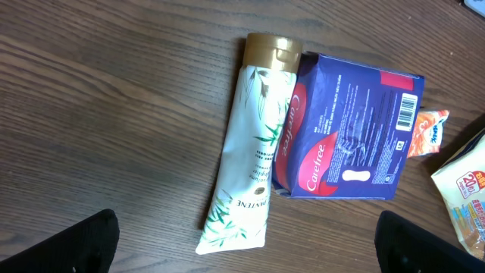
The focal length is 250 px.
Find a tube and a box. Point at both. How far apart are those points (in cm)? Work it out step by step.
Tube: pixel (235, 227), depth ≈ 23.1 cm
Box: pixel (339, 161), depth ≈ 21.0 cm
Gap in the image plane ≈ 11.0 cm
Depth gap = 23.1 - 21.0 = 2.1 cm
Distance = √(gap in the image plane² + depth gap²) = √(11.0² + 2.1²) = 11.2 cm
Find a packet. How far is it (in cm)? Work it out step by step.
Location: (432, 118)
Edges: (422, 154), (434, 110)
Size in the image = √((434 - 422)² + (154 - 110)²) = 46 px
True size ≈ 5.1 cm
Depth = focal length × true size / size in the image = 250 × 5.1 / 46 = 27.7 cm
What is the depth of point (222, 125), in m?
0.239
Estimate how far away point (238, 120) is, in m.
0.209
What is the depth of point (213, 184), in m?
0.250
